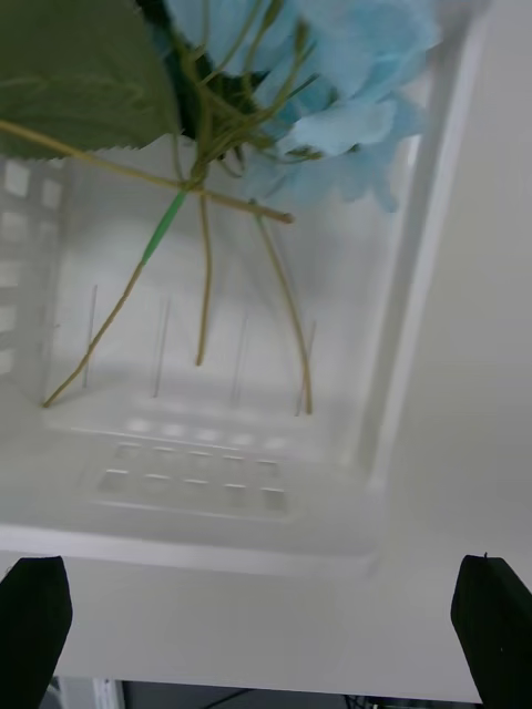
<question>Camera distance of point (409, 181)?</question>
<answer>31.1 centimeters</answer>
<question>Camera distance of point (226, 634)?</question>
<answer>37.2 centimeters</answer>
<question>Camera distance of point (456, 500)?</question>
<answer>37.1 centimeters</answer>
<question>Camera distance of point (375, 507)?</question>
<answer>29.0 centimeters</answer>
<question>Camera distance of point (380, 527)?</question>
<answer>26.9 centimeters</answer>
<question>Camera distance of point (24, 471)?</question>
<answer>26.0 centimeters</answer>
